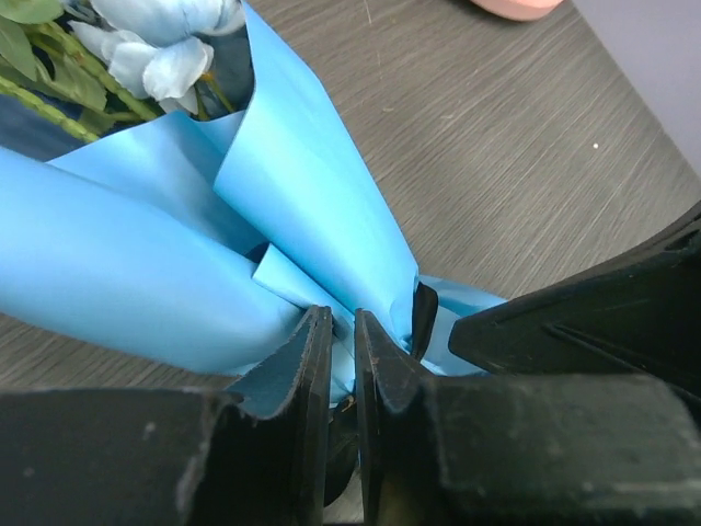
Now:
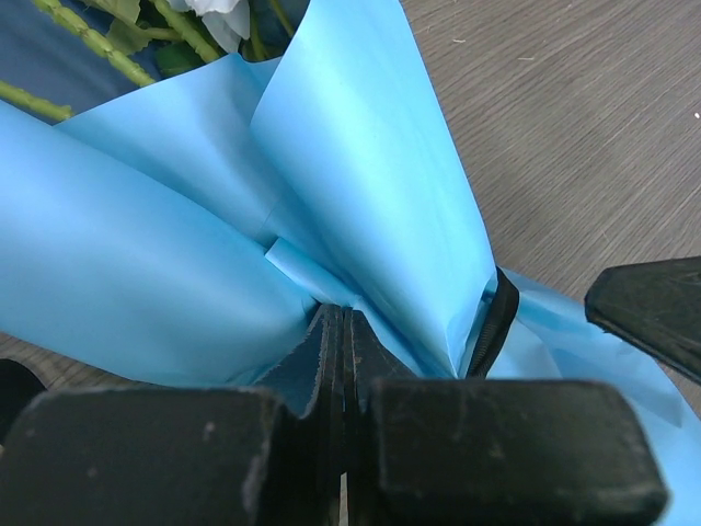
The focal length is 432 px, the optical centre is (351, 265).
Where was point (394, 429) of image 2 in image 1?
on the gripper
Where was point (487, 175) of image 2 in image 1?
[426, 215]
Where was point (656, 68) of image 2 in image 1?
[555, 112]
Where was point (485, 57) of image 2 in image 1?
[412, 119]
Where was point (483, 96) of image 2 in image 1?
[414, 151]
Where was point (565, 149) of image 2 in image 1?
[489, 186]
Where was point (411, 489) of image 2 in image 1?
on the gripper
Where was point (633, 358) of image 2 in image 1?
hidden
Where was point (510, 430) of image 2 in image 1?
on the gripper
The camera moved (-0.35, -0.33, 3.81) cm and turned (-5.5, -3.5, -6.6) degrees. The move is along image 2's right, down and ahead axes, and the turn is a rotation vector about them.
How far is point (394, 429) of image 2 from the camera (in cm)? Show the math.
Match in image 1: it moves with the camera, so can't triangulate
Depth ~ 3.2 cm
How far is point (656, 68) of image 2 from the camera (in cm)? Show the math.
Match in image 1: (555, 112)
Lens distortion: small
Corrected for the turn = (555, 112) rotated by (5.5, 3.5, 6.6) degrees = (617, 86)
Parallax in x = 617 - 656 = -39 px
Pixels from centre = 617 - 351 = 266 px
Depth = (focal length * move right - pixels from centre * move ahead) / parallax = (432 * (-0.35) - 266 * 3.81) / (-39) = (-151.2 - 1013.46) / (-39) = -1164.66 / (-39) = 29.9 cm
